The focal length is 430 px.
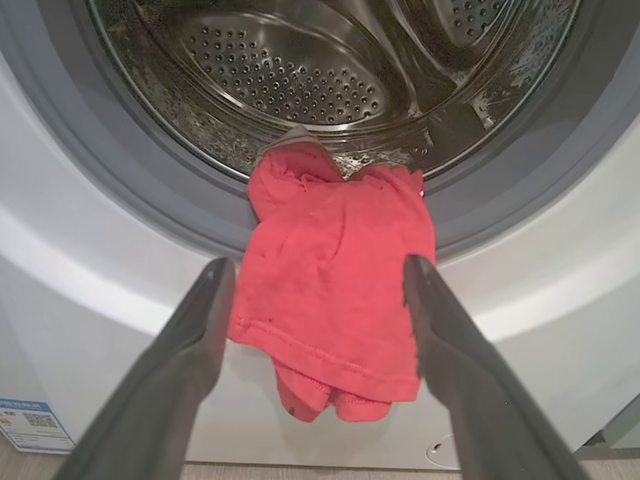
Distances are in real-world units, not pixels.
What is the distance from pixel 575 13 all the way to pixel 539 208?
11.2 centimetres

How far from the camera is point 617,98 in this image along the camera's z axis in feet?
0.700

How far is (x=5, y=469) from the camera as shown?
494 millimetres

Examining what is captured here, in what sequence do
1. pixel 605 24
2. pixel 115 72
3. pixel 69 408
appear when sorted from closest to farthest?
1. pixel 605 24
2. pixel 115 72
3. pixel 69 408

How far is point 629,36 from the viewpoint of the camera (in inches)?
7.73

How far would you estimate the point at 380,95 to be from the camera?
0.575m

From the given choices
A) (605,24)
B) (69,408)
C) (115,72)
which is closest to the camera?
(605,24)

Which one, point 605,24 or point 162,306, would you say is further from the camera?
point 162,306

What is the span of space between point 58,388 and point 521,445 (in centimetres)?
41.7

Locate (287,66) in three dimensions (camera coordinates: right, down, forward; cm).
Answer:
(-4.3, -22.8, 55.7)

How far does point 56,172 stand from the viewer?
250 mm

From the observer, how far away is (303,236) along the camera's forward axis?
0.280 metres

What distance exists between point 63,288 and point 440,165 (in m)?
0.276

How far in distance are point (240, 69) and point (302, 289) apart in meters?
0.384

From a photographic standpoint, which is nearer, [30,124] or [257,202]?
[30,124]

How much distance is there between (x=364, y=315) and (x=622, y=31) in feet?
0.672

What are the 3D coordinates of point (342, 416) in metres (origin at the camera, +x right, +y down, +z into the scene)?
(0.014, 0.112, 0.280)

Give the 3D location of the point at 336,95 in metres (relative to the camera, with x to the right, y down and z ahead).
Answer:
(0.022, -0.197, 0.578)

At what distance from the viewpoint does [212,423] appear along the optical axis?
41.5cm

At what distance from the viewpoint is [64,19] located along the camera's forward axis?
21.5 cm

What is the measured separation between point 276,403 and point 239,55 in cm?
41.3

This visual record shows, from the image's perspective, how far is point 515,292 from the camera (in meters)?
0.313

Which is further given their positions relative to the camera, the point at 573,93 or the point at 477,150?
the point at 477,150
